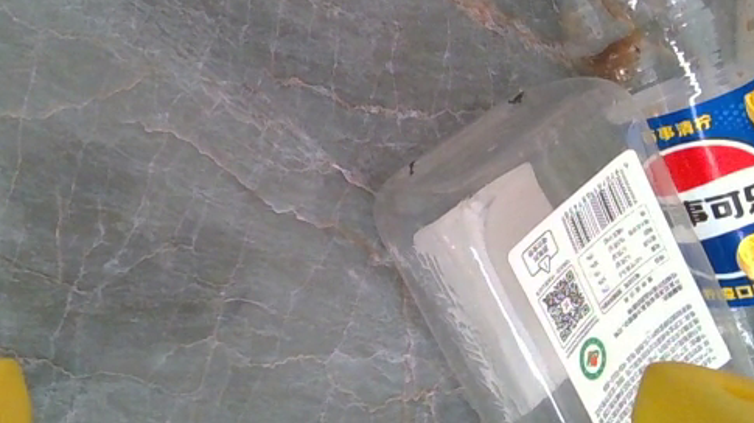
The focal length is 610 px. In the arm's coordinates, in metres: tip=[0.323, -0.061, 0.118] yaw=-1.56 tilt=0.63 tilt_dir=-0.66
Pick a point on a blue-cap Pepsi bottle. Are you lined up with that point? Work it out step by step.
Blue-cap Pepsi bottle: pixel (703, 154)
Spot straight below the gripper: (191, 284)
Offset right in the picture ≈ 0.166 m
Offset up in the picture ≈ 0.039 m
Picture right, in the arm's axes = (cos(yaw), sin(yaw)) = (cos(-1.56), sin(-1.56)) = (0.011, -1.000)
Picture up, in the arm's axes = (-sin(yaw), cos(yaw)) = (1.000, 0.011)
Move = offset right · picture right + offset up · picture up = 0.166 · (0.011, -1.000) + 0.039 · (1.000, 0.011) = (0.041, -0.166) m
Target = tip + move = (0.323, -0.061) + (0.041, -0.166) = (0.364, -0.227) m
Length of the move = √(0.041² + (-0.166)²) = 0.171 m
Lined up (within 0.02 m)? 0.171 ≥ 0.02, so no
